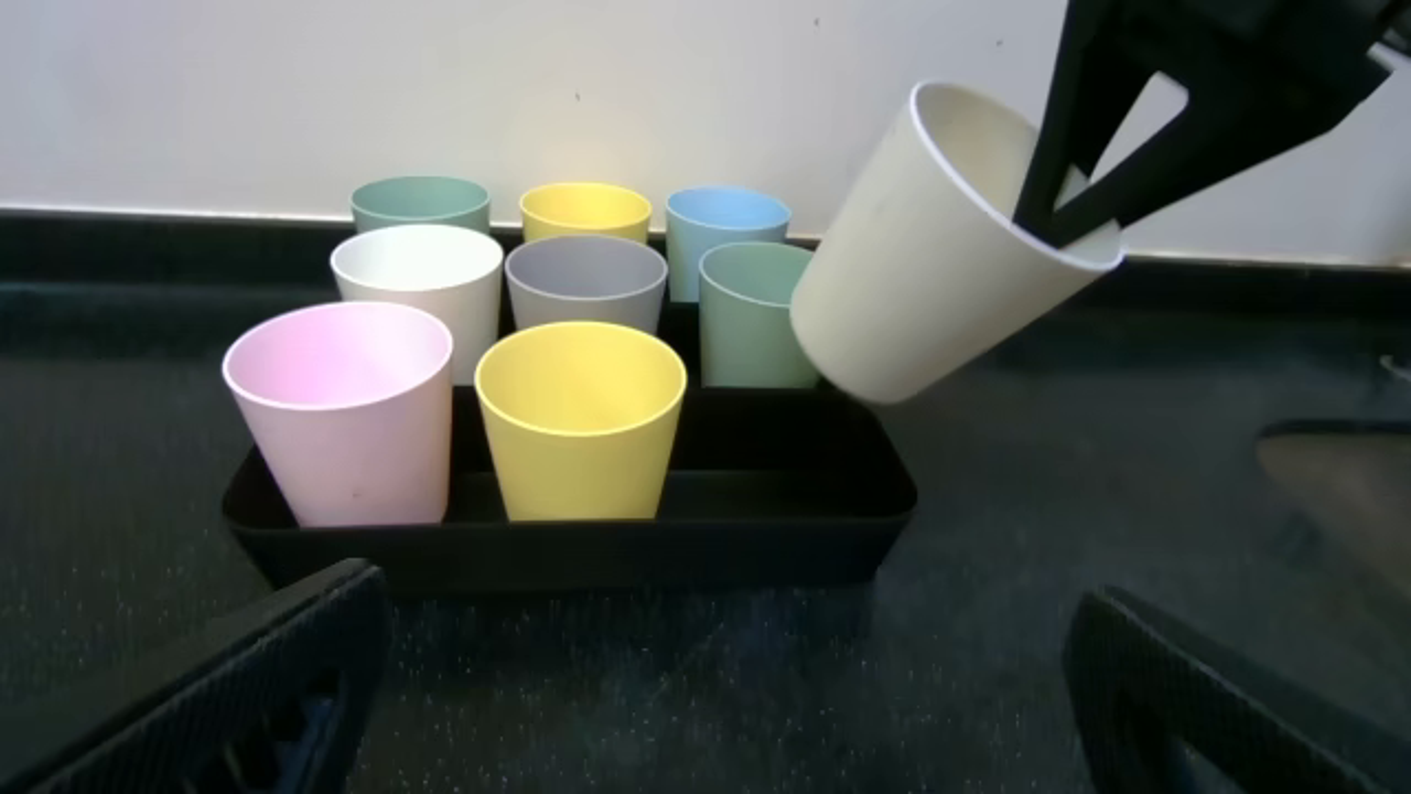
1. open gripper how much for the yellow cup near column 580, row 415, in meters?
Probably around 0.069 m.
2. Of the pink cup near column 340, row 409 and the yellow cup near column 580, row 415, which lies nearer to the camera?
It looks like the pink cup is nearer.
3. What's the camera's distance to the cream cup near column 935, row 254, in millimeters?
Close to 193 mm.
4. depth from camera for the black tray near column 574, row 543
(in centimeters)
Roughly 27.0 cm.
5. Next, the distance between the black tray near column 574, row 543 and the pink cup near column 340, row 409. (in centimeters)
Best guess: 9.5 cm.
